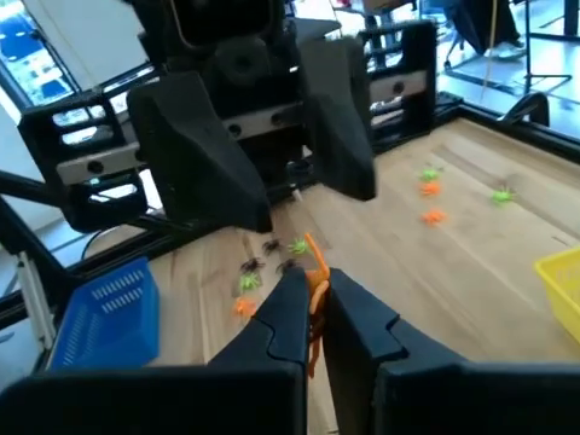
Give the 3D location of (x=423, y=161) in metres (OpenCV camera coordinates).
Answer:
(0.203, -0.086, 0.599)

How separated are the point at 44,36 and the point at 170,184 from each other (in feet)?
11.718

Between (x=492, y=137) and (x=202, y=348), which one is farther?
(x=492, y=137)

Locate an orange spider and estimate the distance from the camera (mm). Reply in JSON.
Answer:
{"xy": [318, 294], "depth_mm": 89}

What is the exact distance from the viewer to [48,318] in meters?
0.574

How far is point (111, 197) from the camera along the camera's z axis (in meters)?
0.178

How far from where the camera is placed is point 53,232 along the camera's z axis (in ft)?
11.052

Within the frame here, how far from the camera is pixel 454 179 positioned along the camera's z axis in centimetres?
53.5

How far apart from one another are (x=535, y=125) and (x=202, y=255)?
0.516 meters

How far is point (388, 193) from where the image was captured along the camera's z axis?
1.850 feet

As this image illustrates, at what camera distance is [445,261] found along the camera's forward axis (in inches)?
16.74

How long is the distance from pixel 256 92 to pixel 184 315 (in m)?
0.398

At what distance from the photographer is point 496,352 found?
0.327 metres

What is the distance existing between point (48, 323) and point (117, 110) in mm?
538

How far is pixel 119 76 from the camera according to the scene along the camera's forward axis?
3.102 m

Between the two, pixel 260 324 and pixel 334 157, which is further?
pixel 334 157

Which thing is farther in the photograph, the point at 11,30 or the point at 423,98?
the point at 11,30

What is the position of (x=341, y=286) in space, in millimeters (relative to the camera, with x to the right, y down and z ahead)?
(12, 16, 91)
